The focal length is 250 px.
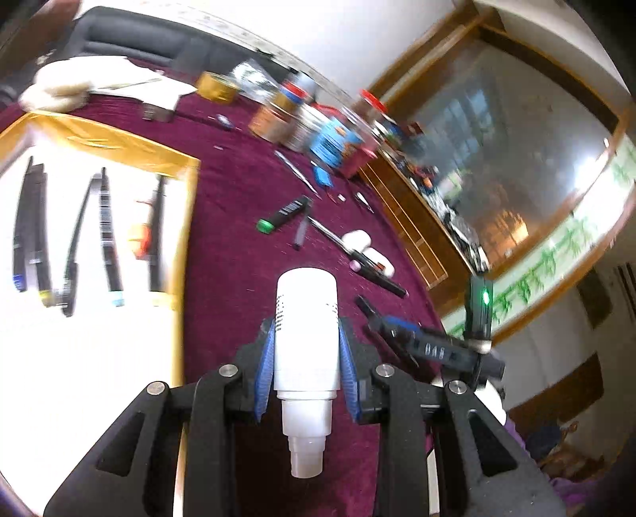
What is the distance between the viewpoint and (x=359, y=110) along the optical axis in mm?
498

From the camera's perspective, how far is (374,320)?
282 millimetres

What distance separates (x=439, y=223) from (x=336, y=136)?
756mm

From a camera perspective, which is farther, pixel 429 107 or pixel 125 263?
pixel 429 107

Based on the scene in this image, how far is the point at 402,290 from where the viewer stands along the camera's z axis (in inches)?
16.83

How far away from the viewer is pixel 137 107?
267mm

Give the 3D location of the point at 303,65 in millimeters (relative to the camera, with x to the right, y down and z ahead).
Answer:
(-16, -1409, 1342)

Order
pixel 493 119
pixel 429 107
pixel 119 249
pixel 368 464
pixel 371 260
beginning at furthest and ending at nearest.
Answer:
pixel 429 107 → pixel 493 119 → pixel 371 260 → pixel 368 464 → pixel 119 249

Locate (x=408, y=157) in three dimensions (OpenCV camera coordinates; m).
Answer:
(0.655, -0.666, 1.367)

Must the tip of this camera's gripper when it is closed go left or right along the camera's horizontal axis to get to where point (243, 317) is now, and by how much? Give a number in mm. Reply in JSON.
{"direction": "left", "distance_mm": 53}

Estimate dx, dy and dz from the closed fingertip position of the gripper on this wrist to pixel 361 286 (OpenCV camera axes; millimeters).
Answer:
(86, 2, 235)

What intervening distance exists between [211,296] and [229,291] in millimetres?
19

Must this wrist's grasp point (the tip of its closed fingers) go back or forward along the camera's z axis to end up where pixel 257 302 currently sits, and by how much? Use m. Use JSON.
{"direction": "forward", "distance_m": 0.091}

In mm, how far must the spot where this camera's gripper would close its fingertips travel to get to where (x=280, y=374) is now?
34

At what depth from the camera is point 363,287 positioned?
1.206 feet

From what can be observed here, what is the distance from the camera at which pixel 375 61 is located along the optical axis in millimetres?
1371

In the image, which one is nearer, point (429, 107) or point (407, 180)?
point (407, 180)

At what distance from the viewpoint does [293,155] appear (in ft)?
1.706

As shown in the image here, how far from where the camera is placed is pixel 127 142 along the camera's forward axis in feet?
0.570

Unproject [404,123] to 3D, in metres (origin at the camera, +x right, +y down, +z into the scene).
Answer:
(0.583, -0.817, 1.205)

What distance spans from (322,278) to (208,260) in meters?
0.132

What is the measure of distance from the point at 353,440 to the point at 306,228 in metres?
0.283

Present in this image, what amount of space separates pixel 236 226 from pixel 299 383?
204 mm

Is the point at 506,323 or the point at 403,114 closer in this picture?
the point at 506,323

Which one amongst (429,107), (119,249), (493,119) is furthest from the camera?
(429,107)

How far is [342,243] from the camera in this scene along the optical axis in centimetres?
38.1

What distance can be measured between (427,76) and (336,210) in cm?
154.6
